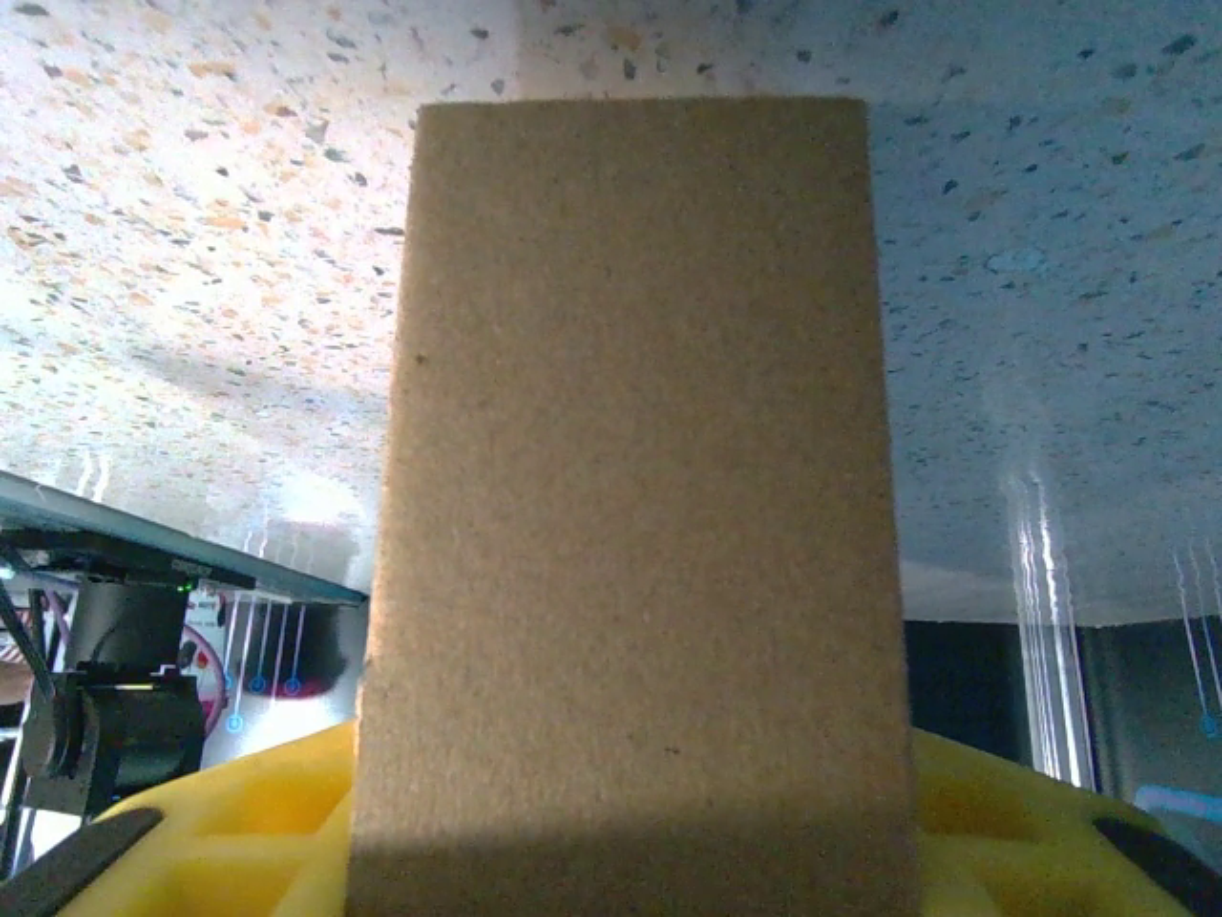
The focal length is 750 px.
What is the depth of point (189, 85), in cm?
8.4
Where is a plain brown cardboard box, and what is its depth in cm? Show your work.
Position in the image: (634, 698)
Opposite edges: (384, 507), (890, 507)
Span in pixels = 890 - 384 = 506 px
Actual span ≈ 4.0 cm
Depth = focal length × actual span / span in pixels = 750 × 4.0 / 506 = 5.9 cm
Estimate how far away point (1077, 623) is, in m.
0.70
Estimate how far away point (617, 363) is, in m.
0.06
